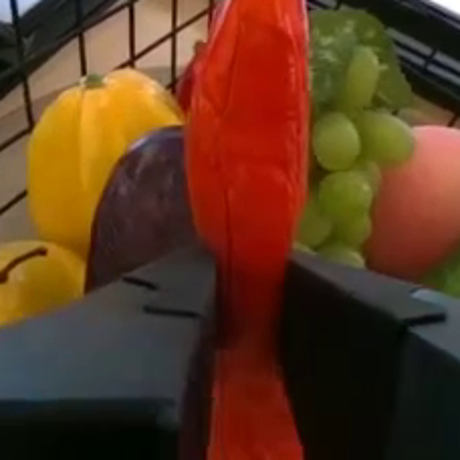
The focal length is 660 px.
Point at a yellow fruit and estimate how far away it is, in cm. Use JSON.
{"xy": [118, 105], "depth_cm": 22.9}
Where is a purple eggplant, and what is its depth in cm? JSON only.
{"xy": [144, 231], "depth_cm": 12.9}
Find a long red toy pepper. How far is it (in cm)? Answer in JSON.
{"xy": [249, 124], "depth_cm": 10.4}
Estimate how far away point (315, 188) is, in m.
0.230
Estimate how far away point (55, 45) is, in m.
0.350
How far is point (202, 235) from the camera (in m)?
0.110
